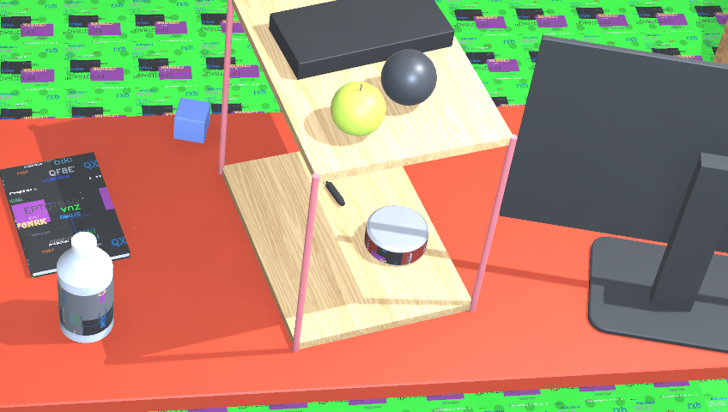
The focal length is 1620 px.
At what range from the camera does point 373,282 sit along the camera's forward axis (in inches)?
84.89

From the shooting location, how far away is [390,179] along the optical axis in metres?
2.29

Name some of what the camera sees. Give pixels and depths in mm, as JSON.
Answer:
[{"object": "plug", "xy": [335, 193], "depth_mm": 2246}, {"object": "bottle", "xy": [85, 290], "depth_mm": 1981}]

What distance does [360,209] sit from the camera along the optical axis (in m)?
2.24

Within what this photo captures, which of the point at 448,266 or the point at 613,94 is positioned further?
the point at 448,266

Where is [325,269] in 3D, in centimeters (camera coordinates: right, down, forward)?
(-5.1, 8.4, 216.4)

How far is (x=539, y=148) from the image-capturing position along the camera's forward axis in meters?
2.04

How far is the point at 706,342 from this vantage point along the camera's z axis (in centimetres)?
215.0

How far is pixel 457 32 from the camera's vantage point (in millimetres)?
3801

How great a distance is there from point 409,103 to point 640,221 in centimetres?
38.8

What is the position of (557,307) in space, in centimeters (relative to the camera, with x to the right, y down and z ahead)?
(26.0, 13.6, 217.7)

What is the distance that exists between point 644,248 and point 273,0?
631 mm

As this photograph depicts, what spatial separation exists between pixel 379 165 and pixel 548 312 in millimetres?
421

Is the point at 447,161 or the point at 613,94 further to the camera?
the point at 447,161

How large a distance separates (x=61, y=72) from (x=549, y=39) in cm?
188.8

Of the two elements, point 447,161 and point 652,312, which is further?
point 447,161

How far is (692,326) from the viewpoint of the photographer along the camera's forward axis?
2.17 metres

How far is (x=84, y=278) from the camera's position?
77.72 inches
